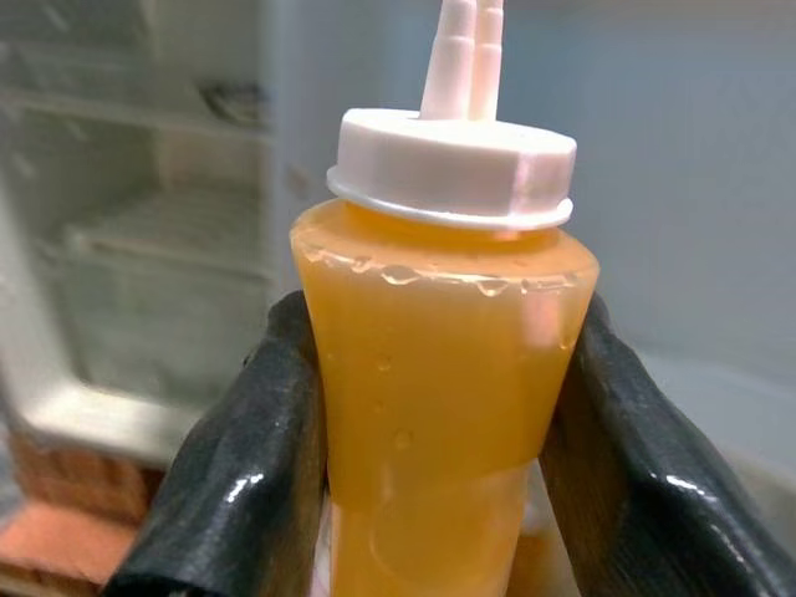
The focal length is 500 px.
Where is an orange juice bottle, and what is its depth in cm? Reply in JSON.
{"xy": [449, 291], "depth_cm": 6.0}
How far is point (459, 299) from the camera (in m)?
0.061
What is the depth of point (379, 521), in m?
0.081
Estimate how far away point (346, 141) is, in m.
0.067
